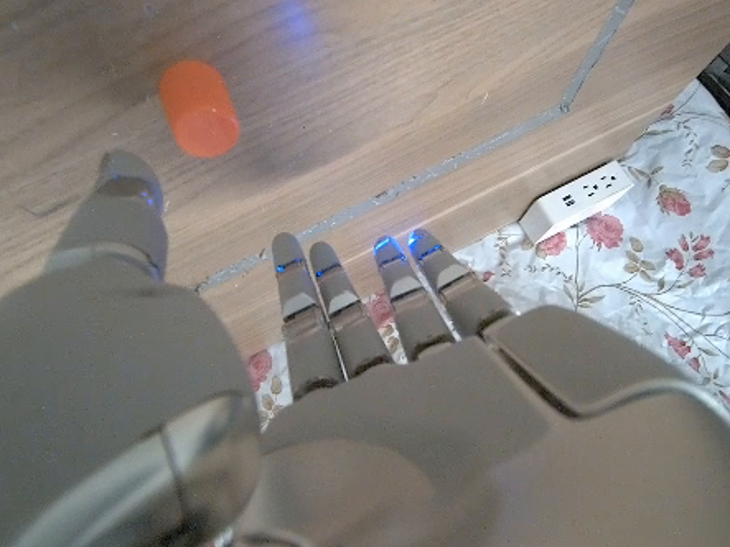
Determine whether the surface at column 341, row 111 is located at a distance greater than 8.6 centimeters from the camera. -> Yep
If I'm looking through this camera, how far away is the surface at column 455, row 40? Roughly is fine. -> 20 centimeters
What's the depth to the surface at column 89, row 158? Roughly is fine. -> 17 centimeters
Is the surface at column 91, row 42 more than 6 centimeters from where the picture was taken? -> Yep
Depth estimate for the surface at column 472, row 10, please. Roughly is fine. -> 19 centimeters
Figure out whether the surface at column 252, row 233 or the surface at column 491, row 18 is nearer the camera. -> The surface at column 491, row 18
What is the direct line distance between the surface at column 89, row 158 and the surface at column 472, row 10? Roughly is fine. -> 20 centimeters
